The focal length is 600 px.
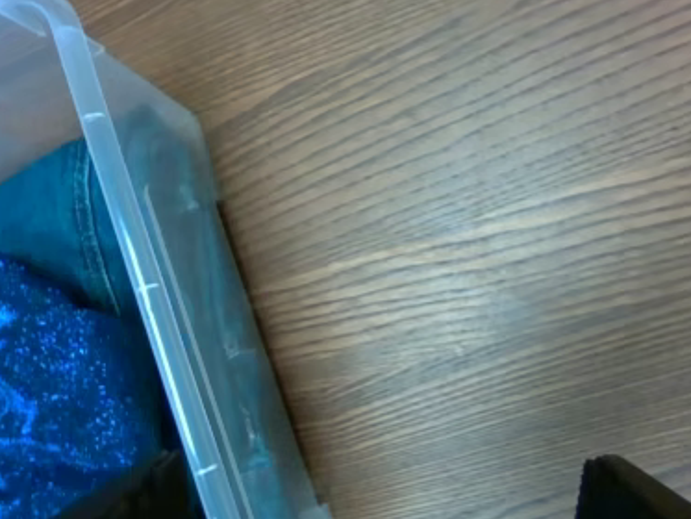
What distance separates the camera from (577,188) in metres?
0.34

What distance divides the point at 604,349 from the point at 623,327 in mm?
16

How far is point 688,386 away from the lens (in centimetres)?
31.5

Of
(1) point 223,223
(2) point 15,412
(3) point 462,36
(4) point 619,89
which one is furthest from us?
(1) point 223,223

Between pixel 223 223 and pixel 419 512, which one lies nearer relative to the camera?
pixel 419 512

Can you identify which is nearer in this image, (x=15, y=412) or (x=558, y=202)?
(x=15, y=412)

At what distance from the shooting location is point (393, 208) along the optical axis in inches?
14.45

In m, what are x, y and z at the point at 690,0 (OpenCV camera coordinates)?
(0.190, -0.143, 0.319)

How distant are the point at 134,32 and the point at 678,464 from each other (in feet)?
1.44

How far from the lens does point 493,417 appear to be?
346 mm

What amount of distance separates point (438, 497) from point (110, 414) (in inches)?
7.54

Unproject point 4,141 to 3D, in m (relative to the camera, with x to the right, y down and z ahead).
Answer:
(-0.210, -0.073, 0.384)

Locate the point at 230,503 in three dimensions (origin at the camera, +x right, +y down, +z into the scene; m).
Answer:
(-0.048, 0.102, 0.254)

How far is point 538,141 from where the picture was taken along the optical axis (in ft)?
1.12

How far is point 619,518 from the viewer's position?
0.253ft

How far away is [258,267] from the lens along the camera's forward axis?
39.3 cm

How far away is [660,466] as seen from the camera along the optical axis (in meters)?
0.32

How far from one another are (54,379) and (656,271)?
318 millimetres

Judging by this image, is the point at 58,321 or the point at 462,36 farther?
the point at 462,36

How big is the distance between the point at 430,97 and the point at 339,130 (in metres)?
0.06

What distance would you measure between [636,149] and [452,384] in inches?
6.70

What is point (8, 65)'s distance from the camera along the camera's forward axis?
0.32 metres

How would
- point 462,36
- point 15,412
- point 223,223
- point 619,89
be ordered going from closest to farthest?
point 15,412, point 619,89, point 462,36, point 223,223
